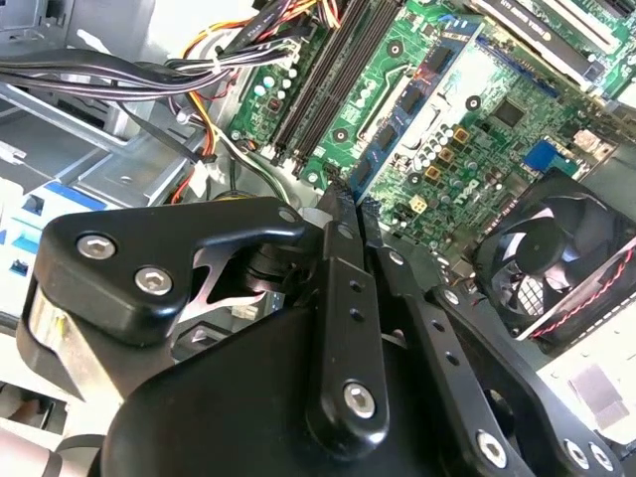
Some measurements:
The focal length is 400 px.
> How far from the camera would you say point (152, 148) is? Answer in millimetres.
247 mm
> delta depth point (502, 409) vs point (324, 396)? Answer in millimetres.
29 mm
> Need to know if point (417, 312) is further from the camera than point (452, 268). Write 1 for yes and 0 for no.
0
